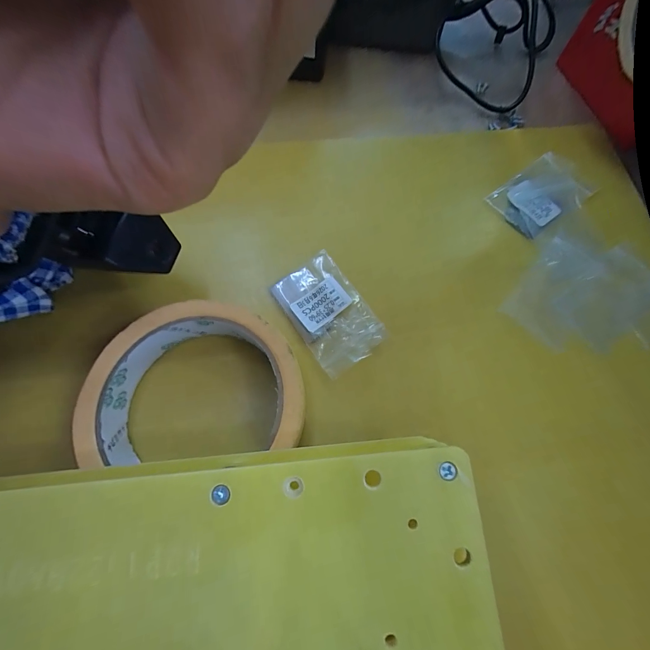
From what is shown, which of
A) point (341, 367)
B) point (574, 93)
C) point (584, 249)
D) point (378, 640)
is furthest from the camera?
point (574, 93)

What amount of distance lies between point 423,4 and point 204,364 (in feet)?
0.960

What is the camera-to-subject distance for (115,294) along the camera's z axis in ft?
0.593

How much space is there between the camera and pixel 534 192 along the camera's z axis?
7.90 inches

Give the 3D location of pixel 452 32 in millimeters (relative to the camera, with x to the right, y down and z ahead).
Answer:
(103, -237, 259)

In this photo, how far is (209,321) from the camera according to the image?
0.156 metres

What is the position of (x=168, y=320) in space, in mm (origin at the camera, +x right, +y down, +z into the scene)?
(-75, -2, 154)

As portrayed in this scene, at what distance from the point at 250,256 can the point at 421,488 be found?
228 millimetres

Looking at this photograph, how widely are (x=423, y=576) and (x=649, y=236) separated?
236 mm

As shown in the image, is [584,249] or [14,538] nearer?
[14,538]

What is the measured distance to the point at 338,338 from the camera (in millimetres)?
170

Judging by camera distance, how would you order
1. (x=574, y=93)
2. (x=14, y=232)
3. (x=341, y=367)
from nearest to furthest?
(x=14, y=232)
(x=341, y=367)
(x=574, y=93)

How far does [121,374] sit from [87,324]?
0.051m

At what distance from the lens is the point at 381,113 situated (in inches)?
9.65

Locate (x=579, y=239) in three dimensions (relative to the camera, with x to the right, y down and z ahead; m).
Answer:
(0.152, -0.051, 0.190)

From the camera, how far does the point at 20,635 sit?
8.5cm

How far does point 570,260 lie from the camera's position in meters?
0.183

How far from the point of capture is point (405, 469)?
0.323 feet

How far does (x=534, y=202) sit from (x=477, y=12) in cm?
18.1

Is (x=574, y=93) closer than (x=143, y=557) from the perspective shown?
No

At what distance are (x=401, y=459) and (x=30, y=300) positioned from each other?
177mm

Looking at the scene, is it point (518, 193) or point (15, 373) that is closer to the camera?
point (15, 373)

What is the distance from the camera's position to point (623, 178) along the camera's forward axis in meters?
0.217
